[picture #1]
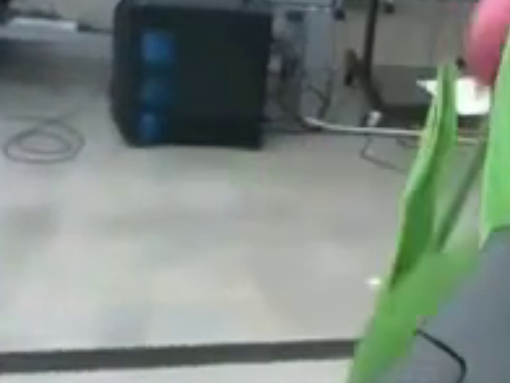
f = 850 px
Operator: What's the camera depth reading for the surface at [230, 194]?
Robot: The depth is 2.69 m.
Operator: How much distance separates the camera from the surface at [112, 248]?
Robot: Estimated at 2.37 m.
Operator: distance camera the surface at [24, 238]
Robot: 2.40 m from the camera.
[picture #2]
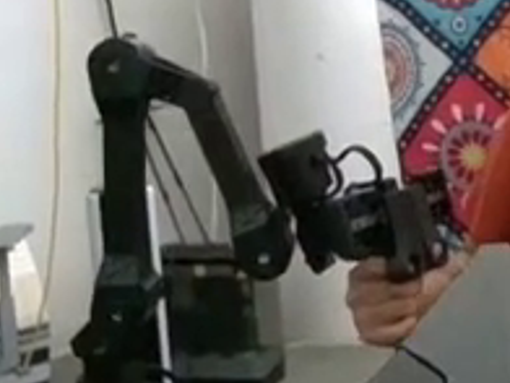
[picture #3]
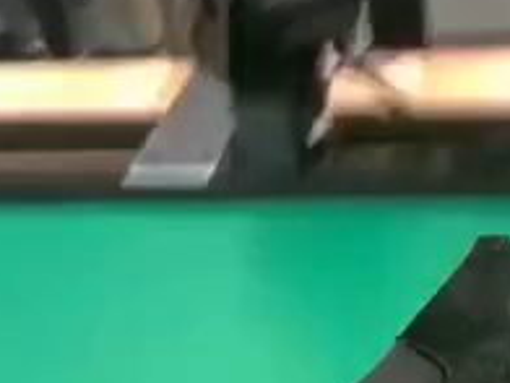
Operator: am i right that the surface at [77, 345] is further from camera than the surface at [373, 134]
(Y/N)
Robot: N
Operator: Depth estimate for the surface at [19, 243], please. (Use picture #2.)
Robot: Around 2.59 m.
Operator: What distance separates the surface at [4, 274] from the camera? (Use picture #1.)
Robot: Roughly 2.24 m from the viewpoint.
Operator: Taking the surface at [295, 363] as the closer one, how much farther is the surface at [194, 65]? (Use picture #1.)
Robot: Something like 0.90 m.
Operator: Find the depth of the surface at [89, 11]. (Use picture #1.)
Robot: Around 3.25 m.
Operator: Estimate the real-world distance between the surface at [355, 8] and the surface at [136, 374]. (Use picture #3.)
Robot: They're about 0.20 m apart.
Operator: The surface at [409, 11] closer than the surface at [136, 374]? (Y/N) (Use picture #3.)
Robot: N
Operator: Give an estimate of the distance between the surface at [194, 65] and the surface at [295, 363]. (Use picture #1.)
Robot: ~1.24 m
